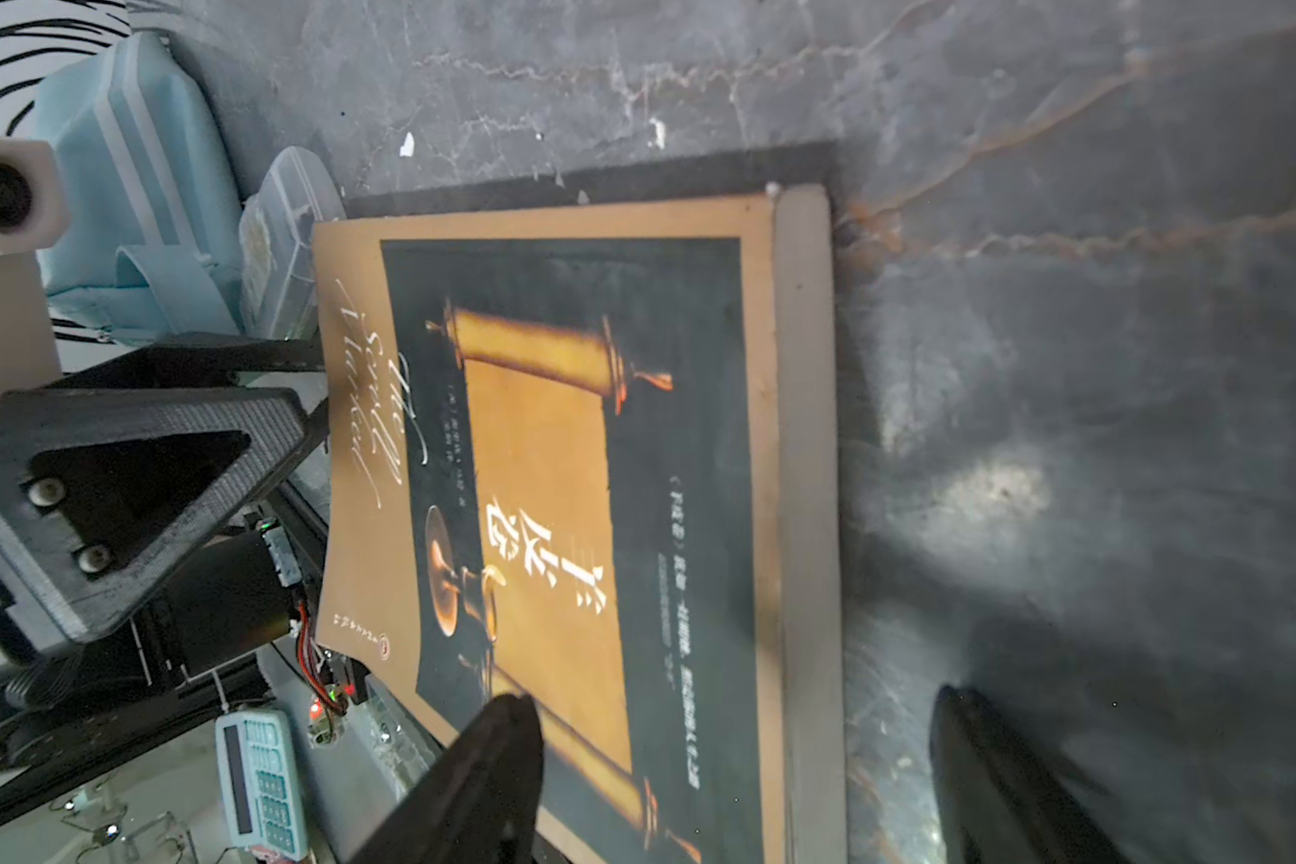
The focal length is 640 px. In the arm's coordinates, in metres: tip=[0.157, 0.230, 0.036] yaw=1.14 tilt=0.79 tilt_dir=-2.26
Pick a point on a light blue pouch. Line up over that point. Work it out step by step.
Light blue pouch: at (143, 268)
Where the gripper would land: (773, 678)
Error right in the picture ~ -0.326 m
Error up in the picture ~ 0.029 m
Picture right, in the arm's axes = (cos(yaw), sin(yaw)) = (cos(1.14), sin(1.14)) = (0.418, 0.909)
Picture up, in the arm's axes = (-sin(yaw), cos(yaw)) = (-0.909, 0.418)
Move = error right * picture right + error up * picture up = -0.326 * (0.418, 0.909) + 0.029 * (-0.909, 0.418) = (-0.163, -0.284) m
Goal = tip + move = (0.157, 0.230) + (-0.163, -0.284) = (-0.006, -0.054) m
Distance to move = sqrt((-0.163)**2 + (-0.284)**2) = 0.327 m
Lined up before moving (within 0.02 m)? 0.327 >= 0.02, so no
